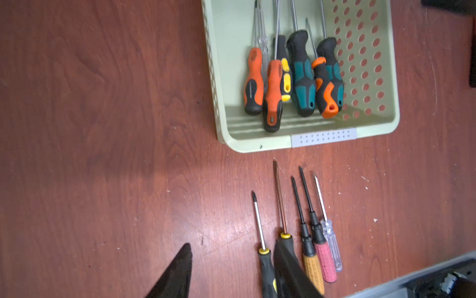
1. If a spotlight crossed the photo starting at the right edge, would it light the pale green perforated bin @ (357, 21) before or after lighting the centre?
Before.
2. If this photo were rotated a quarter turn clockwise, which part would the pale green perforated bin @ (357, 21) end up in, top or bottom?
Bottom.
